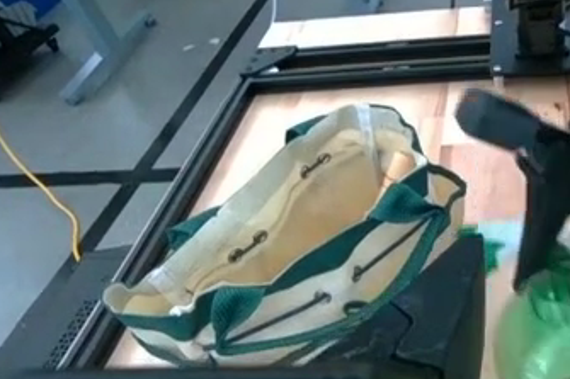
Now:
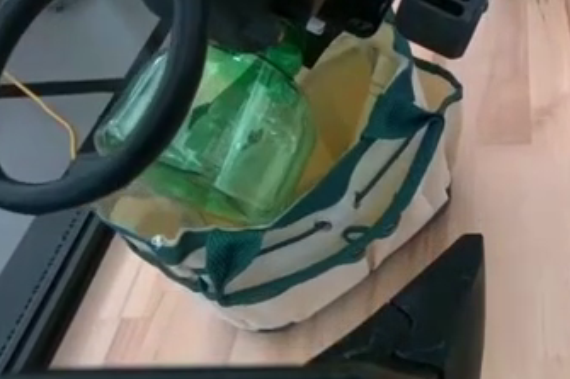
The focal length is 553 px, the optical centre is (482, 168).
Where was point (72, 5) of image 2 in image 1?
[91, 100]
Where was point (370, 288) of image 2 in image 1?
out of view
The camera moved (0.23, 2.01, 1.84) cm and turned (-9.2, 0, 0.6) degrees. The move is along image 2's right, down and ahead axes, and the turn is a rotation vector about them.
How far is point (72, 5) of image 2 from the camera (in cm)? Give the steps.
In image 1: (91, 100)
Lens distortion: too large to triangulate
Estimated depth: about 221.9 cm
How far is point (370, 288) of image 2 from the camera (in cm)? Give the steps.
In image 1: out of view, so can't triangulate
Estimated depth: about 39.1 cm
